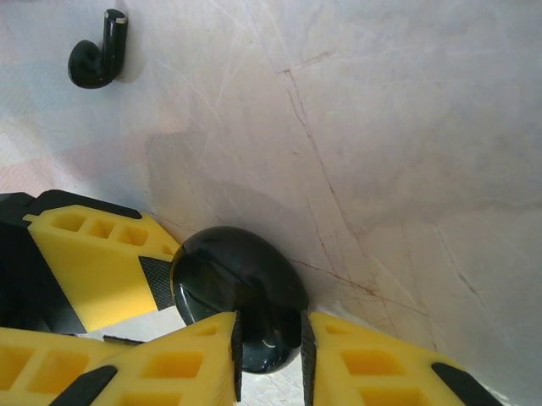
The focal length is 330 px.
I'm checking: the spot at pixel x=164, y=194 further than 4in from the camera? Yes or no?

Yes.

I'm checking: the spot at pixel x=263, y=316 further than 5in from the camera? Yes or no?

No.

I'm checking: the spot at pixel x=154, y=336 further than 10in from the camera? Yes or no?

No.

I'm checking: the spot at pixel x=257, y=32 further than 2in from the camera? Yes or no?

Yes.

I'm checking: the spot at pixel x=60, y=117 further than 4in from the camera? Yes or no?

Yes.

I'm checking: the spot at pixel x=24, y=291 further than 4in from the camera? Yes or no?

Yes.

